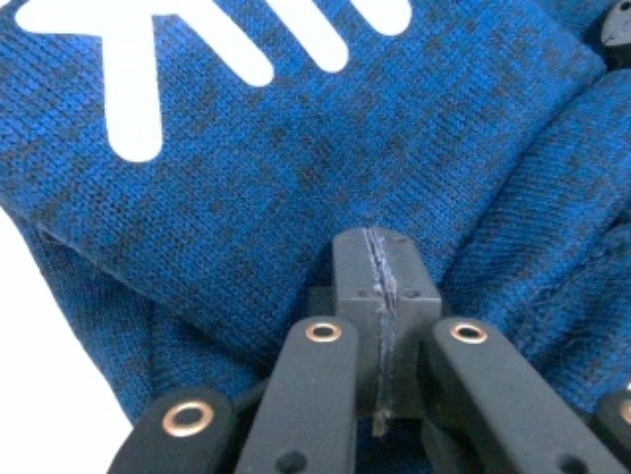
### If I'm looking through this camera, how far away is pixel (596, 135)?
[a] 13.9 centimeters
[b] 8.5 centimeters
a

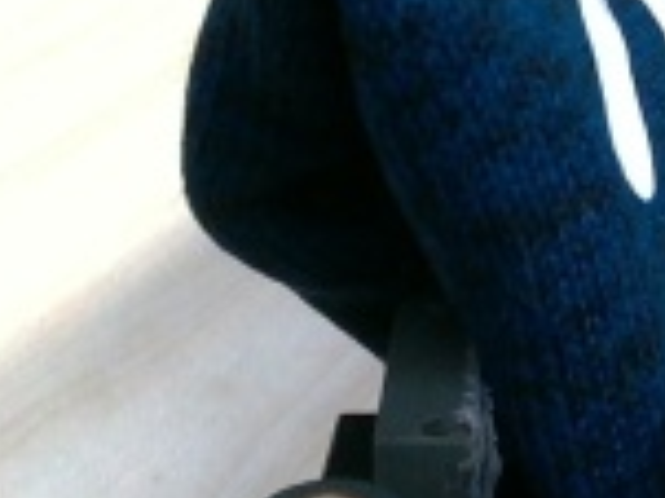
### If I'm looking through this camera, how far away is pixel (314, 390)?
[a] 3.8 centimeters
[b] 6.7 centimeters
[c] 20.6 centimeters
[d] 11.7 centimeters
c

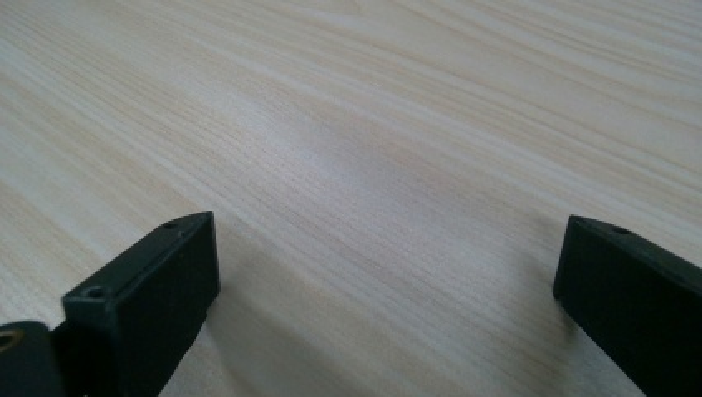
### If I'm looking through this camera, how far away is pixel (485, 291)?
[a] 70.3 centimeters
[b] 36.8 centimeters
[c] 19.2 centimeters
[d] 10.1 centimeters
d

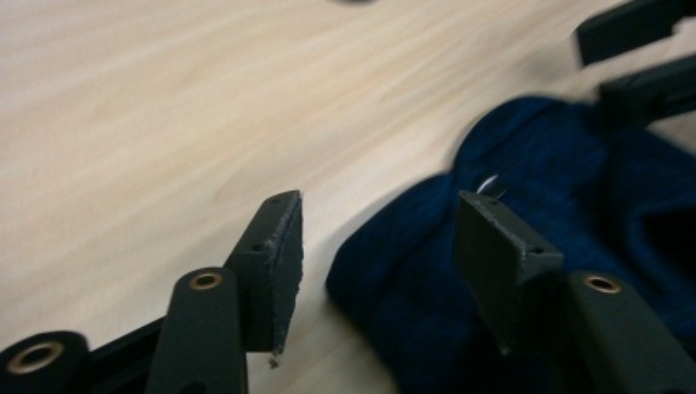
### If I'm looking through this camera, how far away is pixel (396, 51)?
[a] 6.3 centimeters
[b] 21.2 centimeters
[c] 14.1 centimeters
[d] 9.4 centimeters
b

